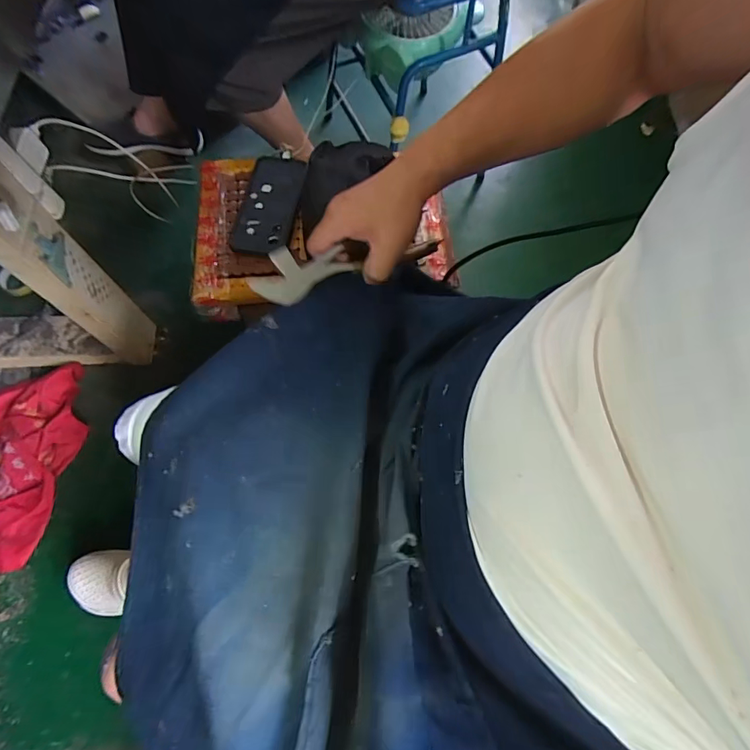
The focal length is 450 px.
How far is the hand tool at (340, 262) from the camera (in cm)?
42.2
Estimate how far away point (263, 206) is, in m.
0.649
